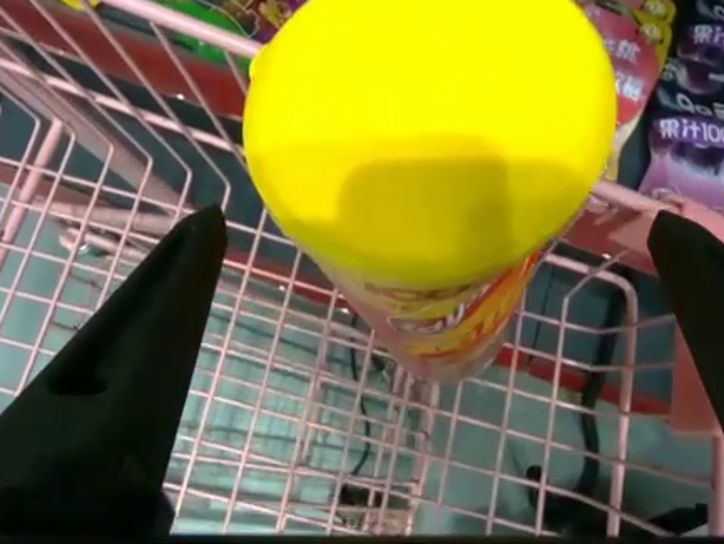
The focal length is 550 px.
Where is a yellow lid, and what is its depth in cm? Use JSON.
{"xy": [413, 173], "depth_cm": 8.8}
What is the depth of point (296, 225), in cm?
9.2
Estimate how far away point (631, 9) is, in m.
0.42
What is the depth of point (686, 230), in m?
0.11
